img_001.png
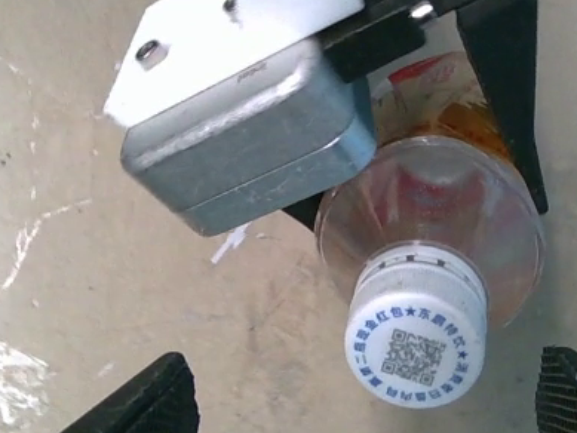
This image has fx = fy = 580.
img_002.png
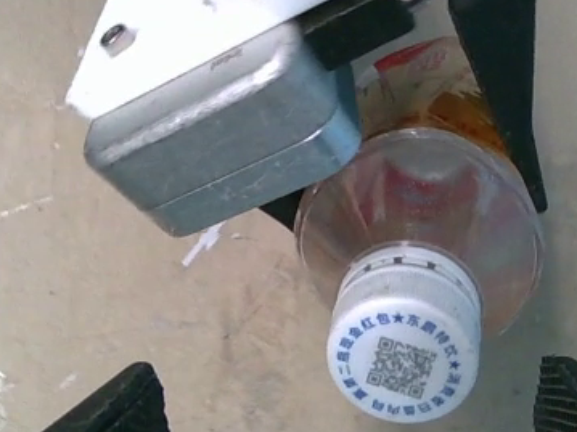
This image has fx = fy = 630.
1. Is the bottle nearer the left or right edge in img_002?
right
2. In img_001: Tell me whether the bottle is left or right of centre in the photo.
right
